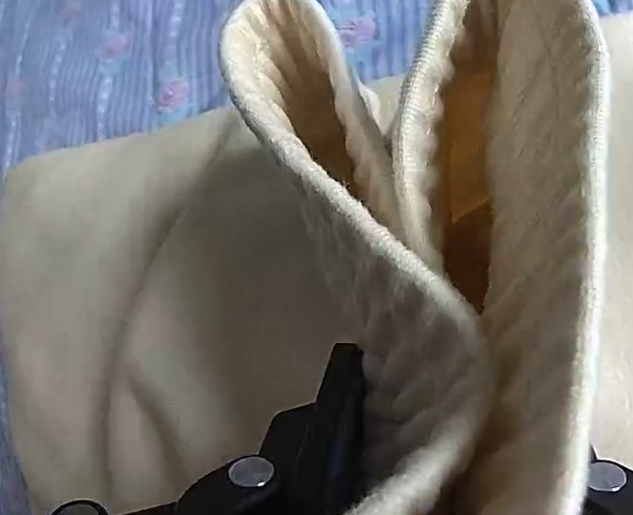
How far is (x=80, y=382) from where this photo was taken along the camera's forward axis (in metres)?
0.208

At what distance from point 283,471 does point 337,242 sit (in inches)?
1.63

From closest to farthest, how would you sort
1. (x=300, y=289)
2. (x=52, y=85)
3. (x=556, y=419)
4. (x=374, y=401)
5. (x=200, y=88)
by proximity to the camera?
(x=556, y=419) < (x=374, y=401) < (x=300, y=289) < (x=200, y=88) < (x=52, y=85)

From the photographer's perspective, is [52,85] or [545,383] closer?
[545,383]

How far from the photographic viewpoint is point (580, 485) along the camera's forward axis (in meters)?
0.067

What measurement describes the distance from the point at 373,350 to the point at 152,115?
0.774ft

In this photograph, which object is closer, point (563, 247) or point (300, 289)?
point (563, 247)

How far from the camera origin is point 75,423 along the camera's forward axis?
0.212 meters

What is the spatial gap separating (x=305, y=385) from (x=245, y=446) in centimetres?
3.3

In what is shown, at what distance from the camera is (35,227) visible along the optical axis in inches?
8.61

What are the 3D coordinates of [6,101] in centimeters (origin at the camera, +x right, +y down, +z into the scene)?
(-23.3, -10.7, 37.9)

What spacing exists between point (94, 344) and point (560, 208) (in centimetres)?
17.3

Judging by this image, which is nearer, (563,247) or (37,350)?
(563,247)

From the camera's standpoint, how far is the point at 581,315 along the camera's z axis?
2.89 inches

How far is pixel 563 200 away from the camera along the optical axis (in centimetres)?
8.4

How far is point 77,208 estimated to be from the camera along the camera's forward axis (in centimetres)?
20.9

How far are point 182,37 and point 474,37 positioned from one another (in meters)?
0.230

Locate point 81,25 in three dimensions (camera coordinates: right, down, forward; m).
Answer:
(-0.161, -0.147, 0.346)

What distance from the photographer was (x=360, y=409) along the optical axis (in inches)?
4.02

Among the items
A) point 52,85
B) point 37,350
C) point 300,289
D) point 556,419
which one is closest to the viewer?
point 556,419

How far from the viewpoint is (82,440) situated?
21.1 cm

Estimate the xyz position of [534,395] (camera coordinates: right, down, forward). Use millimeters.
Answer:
(30, 20, 78)
